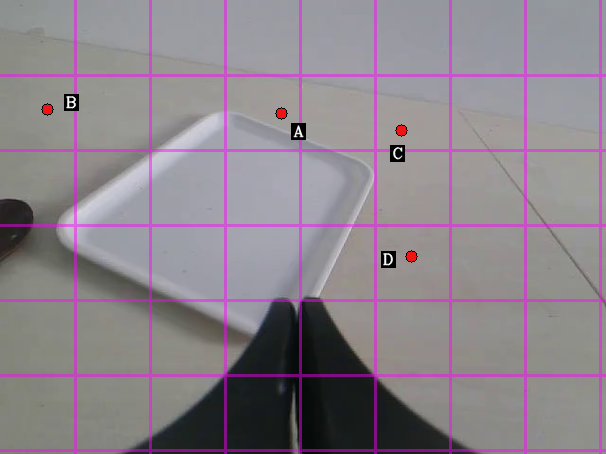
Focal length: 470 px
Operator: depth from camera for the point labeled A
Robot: Maybe 0.570 m.
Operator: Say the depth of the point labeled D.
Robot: Close to 0.410 m.
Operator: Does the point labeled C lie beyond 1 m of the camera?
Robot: No
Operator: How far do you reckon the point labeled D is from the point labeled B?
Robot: Roughly 0.377 m.
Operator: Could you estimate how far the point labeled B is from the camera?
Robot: Depth: 0.463 m.
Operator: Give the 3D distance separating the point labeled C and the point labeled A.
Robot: Just about 0.161 m.
